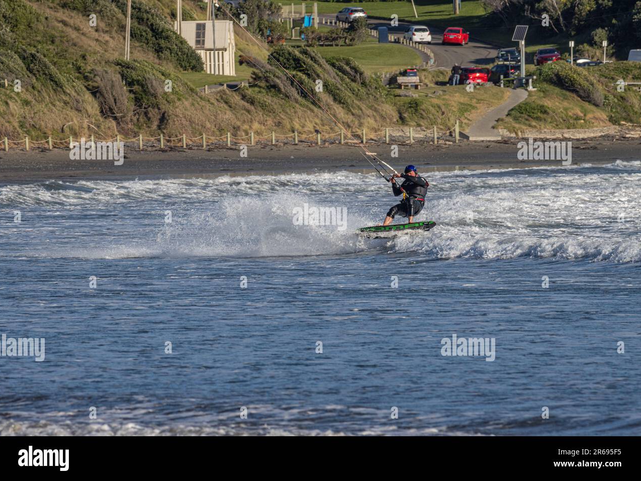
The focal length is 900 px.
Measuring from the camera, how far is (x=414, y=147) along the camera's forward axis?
158 feet

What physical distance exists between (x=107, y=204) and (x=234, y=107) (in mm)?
22235

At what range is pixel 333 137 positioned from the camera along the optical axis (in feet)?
161

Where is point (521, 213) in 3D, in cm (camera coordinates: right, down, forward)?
(538, -73, 2418)

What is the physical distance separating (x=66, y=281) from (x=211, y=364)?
19.8 ft

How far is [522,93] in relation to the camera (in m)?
59.1

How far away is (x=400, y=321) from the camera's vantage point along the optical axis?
1213 cm

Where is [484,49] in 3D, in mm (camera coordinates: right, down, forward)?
(14184, -16504, 78012)

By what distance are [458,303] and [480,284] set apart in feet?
5.66

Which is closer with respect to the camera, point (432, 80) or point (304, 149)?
point (304, 149)

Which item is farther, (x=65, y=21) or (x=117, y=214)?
(x=65, y=21)

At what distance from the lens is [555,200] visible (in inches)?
1053

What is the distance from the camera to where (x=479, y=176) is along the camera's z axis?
121 feet

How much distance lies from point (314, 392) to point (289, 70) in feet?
156

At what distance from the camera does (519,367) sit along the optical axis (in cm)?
985

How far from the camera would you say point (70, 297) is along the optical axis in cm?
1397

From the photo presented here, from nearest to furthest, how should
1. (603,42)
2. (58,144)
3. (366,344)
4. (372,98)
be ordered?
1. (366,344)
2. (58,144)
3. (372,98)
4. (603,42)

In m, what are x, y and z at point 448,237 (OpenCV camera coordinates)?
(2.78, -0.07, 19.61)

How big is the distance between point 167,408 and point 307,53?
1986 inches

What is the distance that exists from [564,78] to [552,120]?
5.64m

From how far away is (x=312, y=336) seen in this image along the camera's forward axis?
37.1 feet
